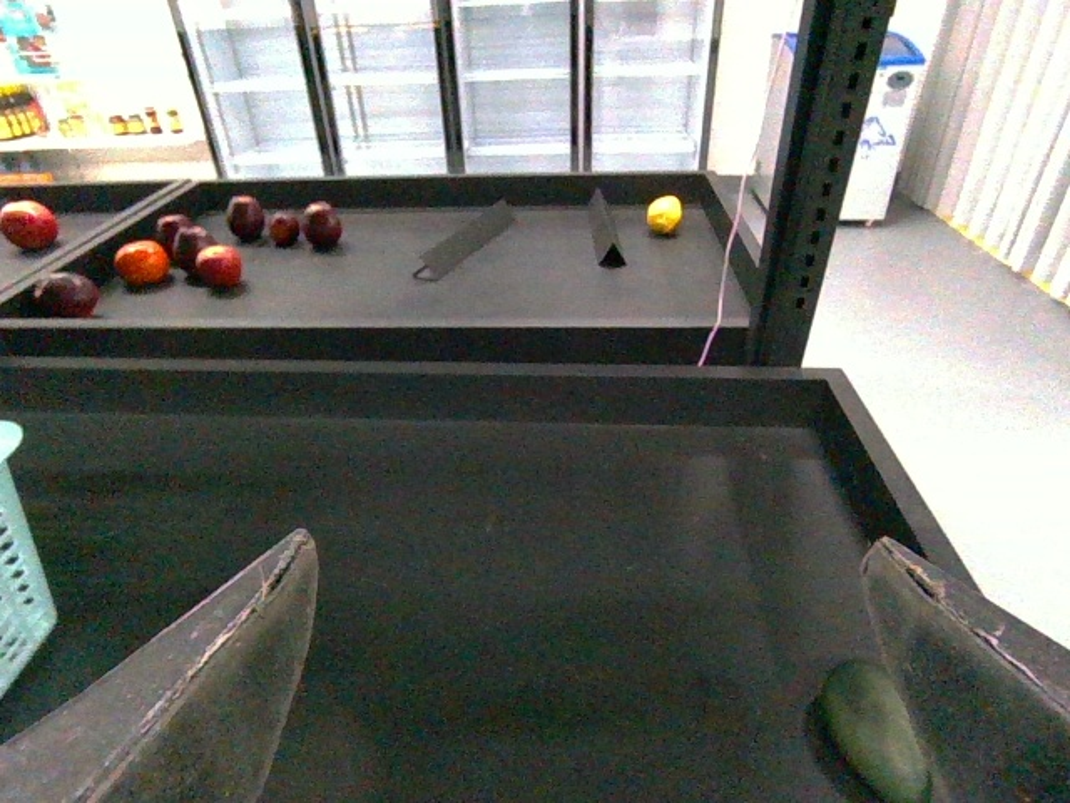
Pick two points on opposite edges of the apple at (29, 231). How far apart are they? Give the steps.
Physical size ≈ 9.8 cm
Edges: (29, 201), (29, 250)
Size in the image = 250 − 201 = 49 px
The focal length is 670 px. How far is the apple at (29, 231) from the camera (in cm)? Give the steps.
Depth = focal length × physical size / size in the image = 670 × 9.8 / 49 = 134.0 cm
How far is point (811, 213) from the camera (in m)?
0.677
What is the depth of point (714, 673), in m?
0.516
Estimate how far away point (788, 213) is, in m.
0.704
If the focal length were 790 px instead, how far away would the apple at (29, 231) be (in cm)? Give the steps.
Depth = focal length × physical size / size in the image = 790 × 9.8 / 49 = 158.0 cm
